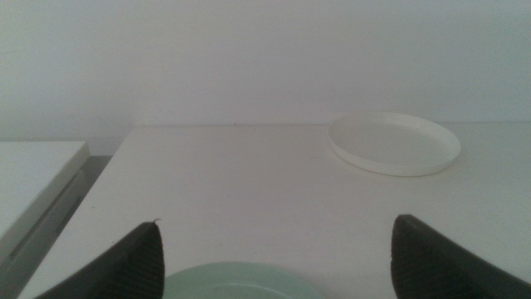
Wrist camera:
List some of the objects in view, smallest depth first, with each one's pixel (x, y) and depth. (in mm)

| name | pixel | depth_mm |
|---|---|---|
| green plate | [233, 280] | 334 |
| white round tray | [383, 143] | 586 |

